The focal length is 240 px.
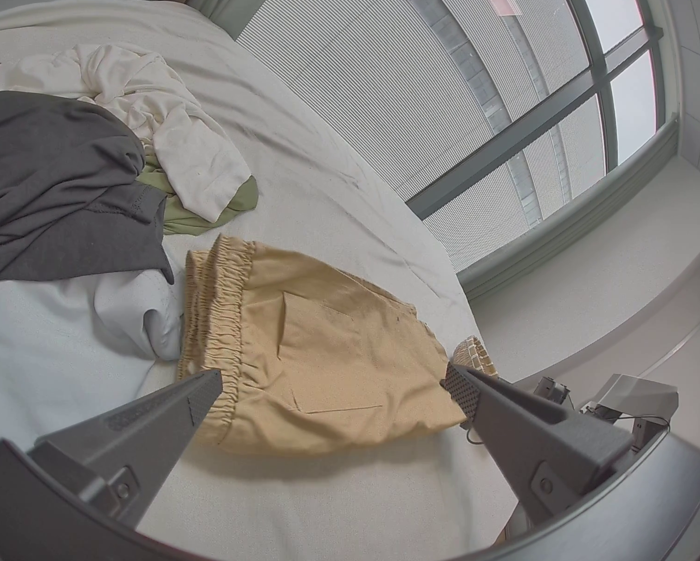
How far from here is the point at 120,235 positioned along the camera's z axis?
0.402 feet

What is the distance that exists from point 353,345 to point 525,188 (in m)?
1.778

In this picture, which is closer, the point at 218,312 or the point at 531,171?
the point at 218,312

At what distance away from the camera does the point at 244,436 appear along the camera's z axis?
0.128m

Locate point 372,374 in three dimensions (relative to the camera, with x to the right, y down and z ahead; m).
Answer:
(0.025, 0.101, 0.253)

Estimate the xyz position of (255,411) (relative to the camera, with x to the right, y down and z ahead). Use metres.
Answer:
(-0.058, 0.085, 0.138)

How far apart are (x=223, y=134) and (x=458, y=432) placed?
68.8 cm

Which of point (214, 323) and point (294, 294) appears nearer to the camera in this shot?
point (214, 323)

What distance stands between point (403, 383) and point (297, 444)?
0.159 m

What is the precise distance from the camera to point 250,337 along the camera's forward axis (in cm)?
16.5

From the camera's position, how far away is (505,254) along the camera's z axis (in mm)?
1597

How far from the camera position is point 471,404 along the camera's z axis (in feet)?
0.266

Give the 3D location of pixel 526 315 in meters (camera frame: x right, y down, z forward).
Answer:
(1.391, 0.304, 1.677)

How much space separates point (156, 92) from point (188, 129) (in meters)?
0.058

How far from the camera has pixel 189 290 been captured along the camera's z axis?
0.534ft

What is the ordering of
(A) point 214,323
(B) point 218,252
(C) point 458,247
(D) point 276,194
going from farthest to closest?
(C) point 458,247 → (D) point 276,194 → (B) point 218,252 → (A) point 214,323

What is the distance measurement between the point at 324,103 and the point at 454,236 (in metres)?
1.215

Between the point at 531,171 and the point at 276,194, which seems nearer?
the point at 276,194

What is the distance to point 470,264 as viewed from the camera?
5.833 feet

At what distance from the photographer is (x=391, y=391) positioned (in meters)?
0.254

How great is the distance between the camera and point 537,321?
161.3 cm

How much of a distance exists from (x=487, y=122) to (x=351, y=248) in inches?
51.47

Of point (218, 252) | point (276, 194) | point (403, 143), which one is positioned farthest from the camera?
point (403, 143)
